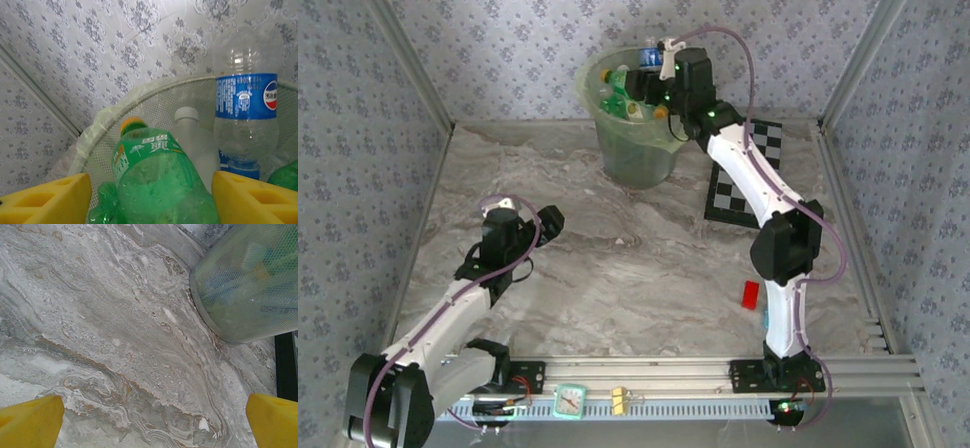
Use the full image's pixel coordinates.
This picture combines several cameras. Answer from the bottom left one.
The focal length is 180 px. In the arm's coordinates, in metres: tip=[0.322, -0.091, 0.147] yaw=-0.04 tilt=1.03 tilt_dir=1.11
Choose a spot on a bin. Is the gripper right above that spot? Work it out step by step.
Bin: at (251, 280)
Going straight down, the gripper lands at: (84, 415)
Error right in the image ≈ 0.182 m
Error up in the image ≈ 0.183 m
Image right, in the arm's axes = (cos(yaw), sin(yaw)) = (cos(-0.04), sin(-0.04)) = (0.999, -0.040)
Image up, in the arm's axes = (-sin(yaw), cos(yaw)) = (0.040, 0.999)
Move = error right × image right + error up × image up = 0.182 × (0.999, -0.040) + 0.183 × (0.040, 0.999) = (0.189, 0.176) m
Goal = tip + move = (0.322, -0.091) + (0.189, 0.176) = (0.511, 0.085) m
Length of the move = √(0.189² + 0.176²) = 0.258 m
Lined up (within 0.02 m)? 0.258 ≥ 0.02, so no
